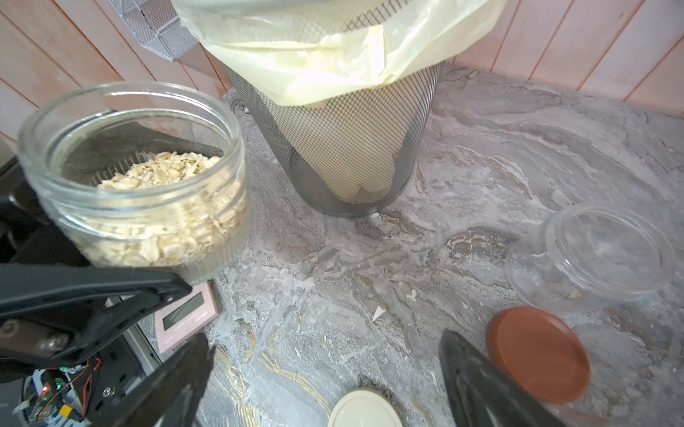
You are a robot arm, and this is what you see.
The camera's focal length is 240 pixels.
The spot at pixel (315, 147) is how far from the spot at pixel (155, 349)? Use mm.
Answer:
Best guess: 340 millimetres.
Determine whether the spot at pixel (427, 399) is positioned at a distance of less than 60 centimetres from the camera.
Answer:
Yes
